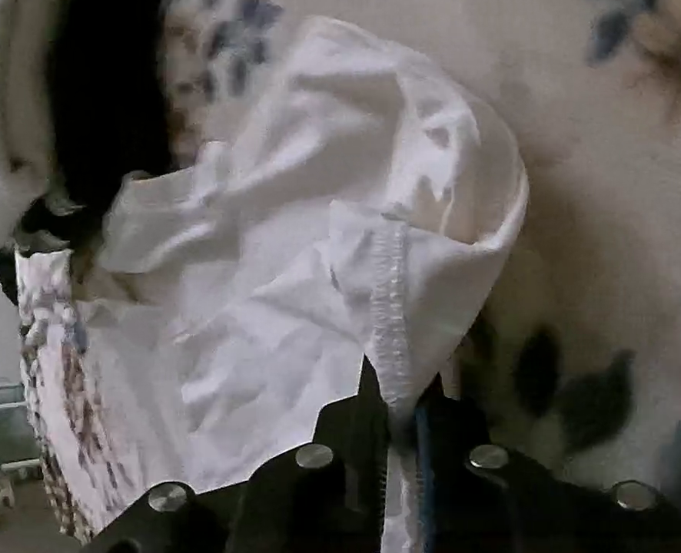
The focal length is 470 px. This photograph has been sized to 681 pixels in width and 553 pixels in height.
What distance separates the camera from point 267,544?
62 mm

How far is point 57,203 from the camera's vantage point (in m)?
0.278

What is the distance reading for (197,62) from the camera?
23.4cm

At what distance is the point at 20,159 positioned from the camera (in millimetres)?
248

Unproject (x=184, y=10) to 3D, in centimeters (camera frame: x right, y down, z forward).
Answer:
(-10.0, -15.7, 24.3)

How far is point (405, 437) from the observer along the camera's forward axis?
4.06 inches

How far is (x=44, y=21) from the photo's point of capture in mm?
247

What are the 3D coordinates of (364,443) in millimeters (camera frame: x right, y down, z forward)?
(4, 32, 86)

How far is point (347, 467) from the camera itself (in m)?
0.081

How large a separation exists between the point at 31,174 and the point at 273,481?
0.279 meters

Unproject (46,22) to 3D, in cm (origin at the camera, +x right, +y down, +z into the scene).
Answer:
(-21.3, -16.7, 24.8)

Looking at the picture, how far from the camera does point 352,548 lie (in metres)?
0.070

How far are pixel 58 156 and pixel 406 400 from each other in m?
0.278

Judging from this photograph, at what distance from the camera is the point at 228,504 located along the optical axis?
2.95 inches
